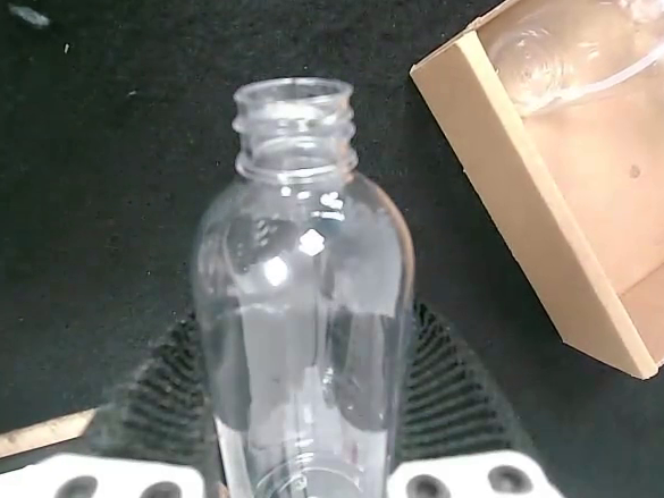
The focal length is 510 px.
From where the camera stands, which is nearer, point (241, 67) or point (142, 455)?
point (142, 455)

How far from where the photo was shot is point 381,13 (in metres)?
0.219

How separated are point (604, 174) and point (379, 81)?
11.9cm

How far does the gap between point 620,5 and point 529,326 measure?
0.513ft

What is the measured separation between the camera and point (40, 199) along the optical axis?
0.662ft

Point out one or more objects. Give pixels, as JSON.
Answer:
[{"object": "clear uncapped bottle", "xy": [300, 237]}]

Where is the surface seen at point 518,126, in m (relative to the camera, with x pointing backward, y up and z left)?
(-0.178, 0.042, -0.064)

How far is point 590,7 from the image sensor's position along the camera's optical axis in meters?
0.236

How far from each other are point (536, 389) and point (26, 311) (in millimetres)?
230

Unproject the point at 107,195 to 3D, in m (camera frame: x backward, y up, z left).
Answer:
(-0.206, 0.021, 0.089)

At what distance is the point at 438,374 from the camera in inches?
3.96

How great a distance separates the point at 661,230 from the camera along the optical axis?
0.258 meters

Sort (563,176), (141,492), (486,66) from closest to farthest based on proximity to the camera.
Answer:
1. (141,492)
2. (486,66)
3. (563,176)

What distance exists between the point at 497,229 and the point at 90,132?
7.07 inches

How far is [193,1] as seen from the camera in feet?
0.669

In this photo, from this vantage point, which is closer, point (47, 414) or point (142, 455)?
point (142, 455)

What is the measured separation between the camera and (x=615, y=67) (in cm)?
24.2

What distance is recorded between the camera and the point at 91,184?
0.204m
